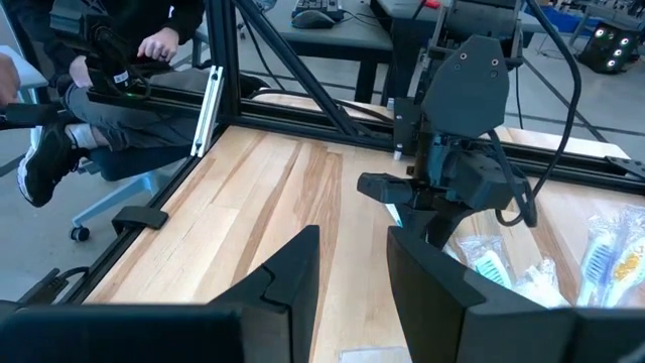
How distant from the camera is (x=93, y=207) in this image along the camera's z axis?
4.413 ft

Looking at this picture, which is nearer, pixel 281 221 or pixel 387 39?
pixel 281 221

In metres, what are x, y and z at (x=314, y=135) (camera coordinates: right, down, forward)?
(-0.013, -0.083, 0.584)

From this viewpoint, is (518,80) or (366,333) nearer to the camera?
(366,333)

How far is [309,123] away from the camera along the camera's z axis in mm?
602

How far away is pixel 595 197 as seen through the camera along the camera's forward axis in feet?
1.738

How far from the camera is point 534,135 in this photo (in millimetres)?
666

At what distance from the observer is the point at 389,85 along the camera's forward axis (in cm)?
93.1

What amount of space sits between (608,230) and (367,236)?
0.249 m

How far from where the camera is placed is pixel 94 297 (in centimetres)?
32.0

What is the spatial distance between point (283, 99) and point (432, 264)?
25.18 inches

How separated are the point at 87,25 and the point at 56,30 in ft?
0.158

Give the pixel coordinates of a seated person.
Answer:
[129,22]

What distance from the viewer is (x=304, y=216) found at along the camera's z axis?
0.436m

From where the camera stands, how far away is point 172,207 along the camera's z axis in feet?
1.399

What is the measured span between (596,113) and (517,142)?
3.259 metres

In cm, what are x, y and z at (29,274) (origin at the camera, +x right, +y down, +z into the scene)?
(-109.1, 34.5, 120.8)

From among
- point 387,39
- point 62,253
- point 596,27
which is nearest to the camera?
point 387,39
